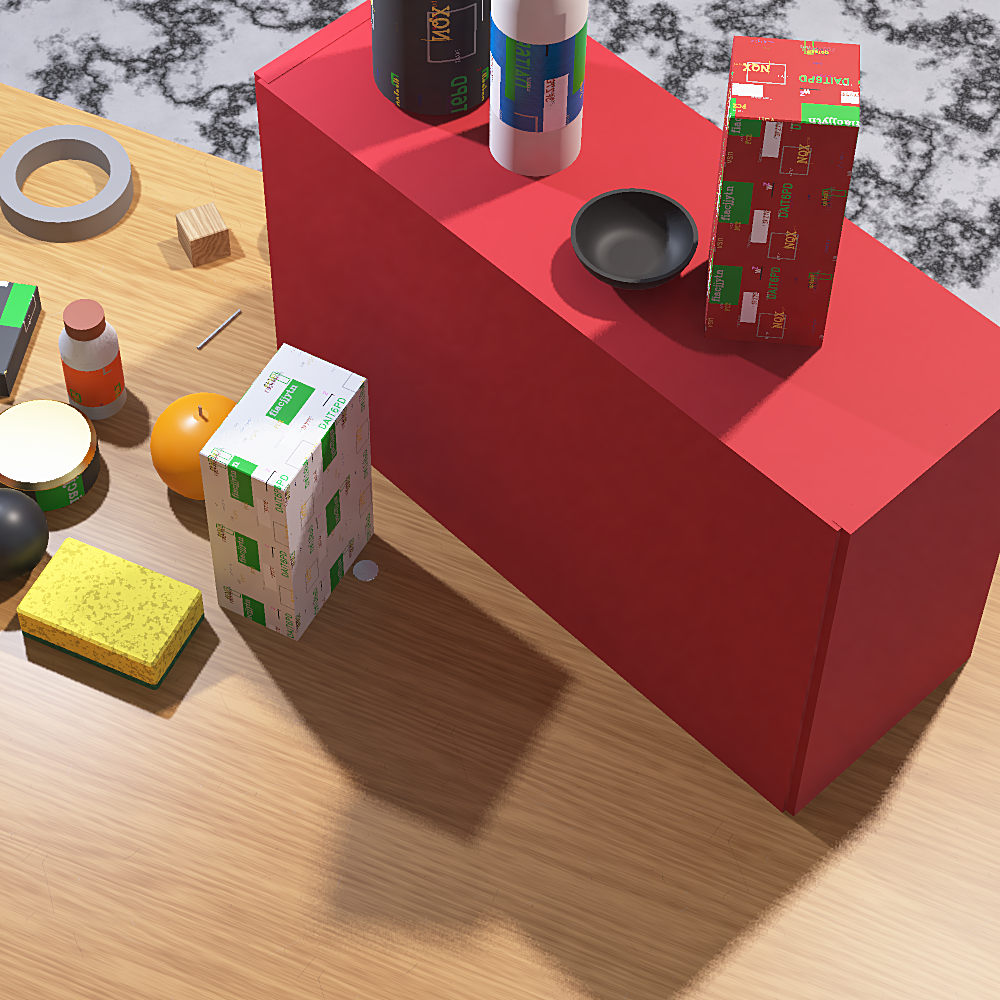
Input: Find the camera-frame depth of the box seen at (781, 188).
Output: 5.0 feet
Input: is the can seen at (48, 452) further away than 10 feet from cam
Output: no
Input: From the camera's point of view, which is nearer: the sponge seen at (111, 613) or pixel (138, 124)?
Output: the sponge seen at (111, 613)
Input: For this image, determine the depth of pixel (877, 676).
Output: 5.7 feet
